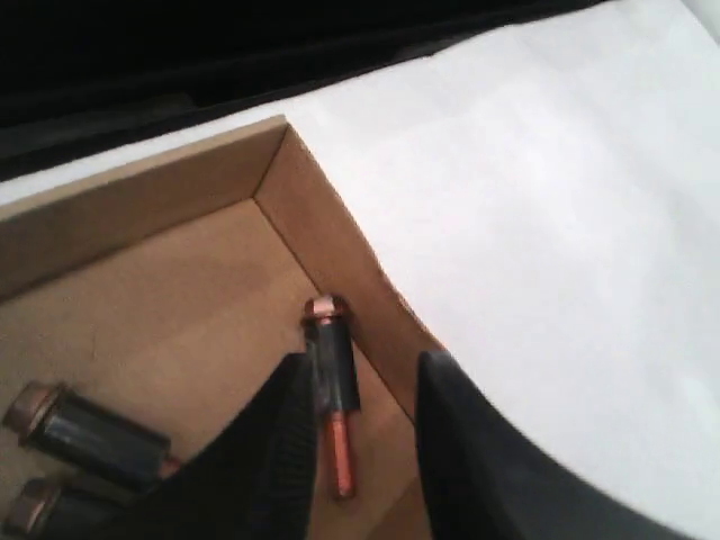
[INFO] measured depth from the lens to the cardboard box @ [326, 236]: 20.6 centimetres
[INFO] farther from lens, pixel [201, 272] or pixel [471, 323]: pixel [471, 323]
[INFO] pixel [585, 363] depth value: 28.0 centimetres
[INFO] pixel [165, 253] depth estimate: 20.5 centimetres
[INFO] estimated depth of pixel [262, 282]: 21.7 centimetres
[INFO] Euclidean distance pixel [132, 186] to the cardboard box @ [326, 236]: 7.0 centimetres
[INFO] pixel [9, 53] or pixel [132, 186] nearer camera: pixel [132, 186]
